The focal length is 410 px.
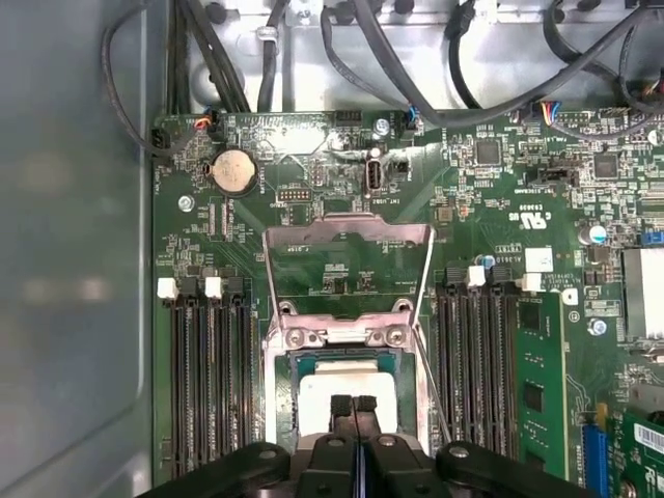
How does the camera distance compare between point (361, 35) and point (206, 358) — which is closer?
point (206, 358)

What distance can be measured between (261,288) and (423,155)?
0.332 ft

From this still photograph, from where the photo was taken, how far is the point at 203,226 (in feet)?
0.64

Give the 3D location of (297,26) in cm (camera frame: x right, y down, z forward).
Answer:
(-1.7, -12.1, 21.7)

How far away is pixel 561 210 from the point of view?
19.9cm

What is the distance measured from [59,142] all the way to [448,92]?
0.584 feet

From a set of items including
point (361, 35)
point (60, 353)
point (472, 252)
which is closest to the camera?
point (60, 353)

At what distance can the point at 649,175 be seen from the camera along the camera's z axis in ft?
0.66

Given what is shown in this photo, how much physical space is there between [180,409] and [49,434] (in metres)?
0.07

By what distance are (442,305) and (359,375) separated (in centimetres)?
5.0

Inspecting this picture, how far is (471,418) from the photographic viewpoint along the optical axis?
0.19m

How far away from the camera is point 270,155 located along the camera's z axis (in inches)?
7.83

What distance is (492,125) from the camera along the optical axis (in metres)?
0.20

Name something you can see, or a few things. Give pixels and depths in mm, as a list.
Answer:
- cpu cover (349, 232): 190 mm

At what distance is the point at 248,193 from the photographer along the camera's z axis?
7.78 inches

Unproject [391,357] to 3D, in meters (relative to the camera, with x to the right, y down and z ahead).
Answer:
(0.028, 0.047, 0.188)

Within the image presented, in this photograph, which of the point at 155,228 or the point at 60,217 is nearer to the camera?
the point at 60,217

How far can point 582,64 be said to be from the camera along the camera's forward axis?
18.5 centimetres
